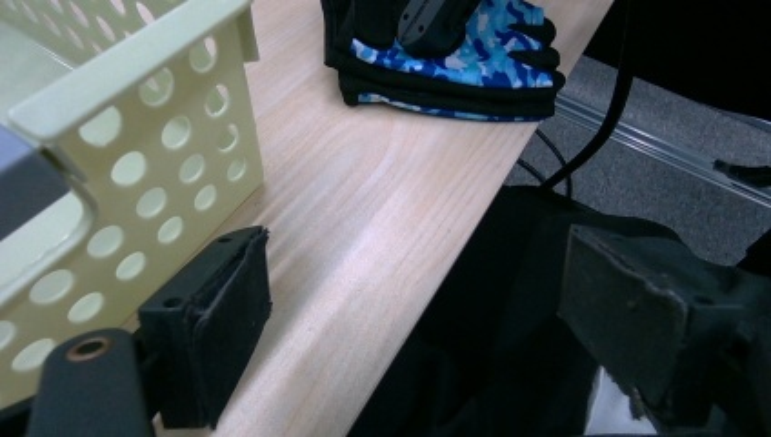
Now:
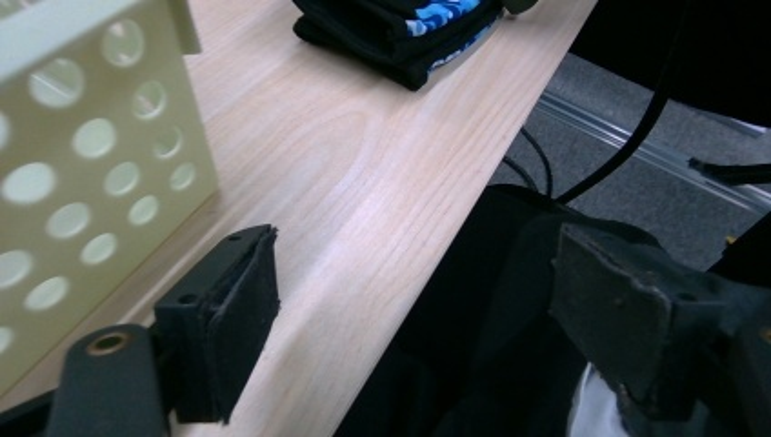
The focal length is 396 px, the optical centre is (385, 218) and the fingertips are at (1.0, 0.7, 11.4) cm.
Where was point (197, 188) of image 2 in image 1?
[247, 180]
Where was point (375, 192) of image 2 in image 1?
[403, 184]
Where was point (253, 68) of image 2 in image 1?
[290, 75]
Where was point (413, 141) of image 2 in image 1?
[437, 138]
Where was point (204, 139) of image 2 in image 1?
[255, 136]
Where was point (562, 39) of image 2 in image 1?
[572, 47]
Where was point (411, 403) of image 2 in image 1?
[435, 388]
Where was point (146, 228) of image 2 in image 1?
[206, 213]
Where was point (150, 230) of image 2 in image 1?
[209, 215]
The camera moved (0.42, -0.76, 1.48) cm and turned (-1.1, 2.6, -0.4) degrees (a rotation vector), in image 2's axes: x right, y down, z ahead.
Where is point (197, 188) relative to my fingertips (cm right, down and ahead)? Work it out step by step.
Same point in image 1: (247, 180)
Lens distortion: small
Without the rotation = (247, 180) rotated by (1.1, -2.6, 0.4) degrees = (227, 171)
Shift in x = 227 - 197 = 30 px
Pixels from centre = 227 - 385 = -158 px
Depth = (focal length * move right - pixels from centre * move ahead) / shift = (396 * 0.42 - (-158) * 1.48) / 30 = (166.32 - (-233.84)) / 30 = 400.16 / 30 = 13.3 cm
Right of the camera = (x - centre x) * depth / focal length = (197 - 385) * 13.3 / 396 = -6.3 cm
Down from the camera = (y - centre y) * depth / focal length = (188 - 218) * 13.3 / 396 = -1.0 cm
From the fingertips = (right, down, depth) - fingertips = (-6.3, -1.0, 13.3) - (1.0, 0.7, 11.4) = (-7.3, -1.7, 1.9) cm
Would the fingertips close on that exact spot? no
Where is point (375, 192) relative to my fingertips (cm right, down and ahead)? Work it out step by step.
Same point in image 1: (403, 184)
Lens distortion: small
Without the rotation = (403, 184) rotated by (1.1, -2.6, 0.4) degrees = (385, 176)
Shift in y = 176 - 192 = -16 px
Pixels from centre = 176 - 218 = -42 px
Depth = (focal length * move down - pixels from centre * move ahead) / shift = (396 * (-0.76) - (-42) * 1.48) / (-16) = (-300.96 - (-62.16)) / (-16) = -238.8 / (-16) = 14.9 cm
Right of the camera = (x - centre x) * depth / focal length = (375 - 385) * 14.9 / 396 = -0.4 cm
Down from the camera = (y - centre y) * depth / focal length = (192 - 218) * 14.9 / 396 = -1.0 cm
From the fingertips = (right, down, depth) - fingertips = (-0.4, -1.0, 14.9) - (1.0, 0.7, 11.4) = (-1.4, -1.7, 3.5) cm
Would the fingertips close on that exact spot? no
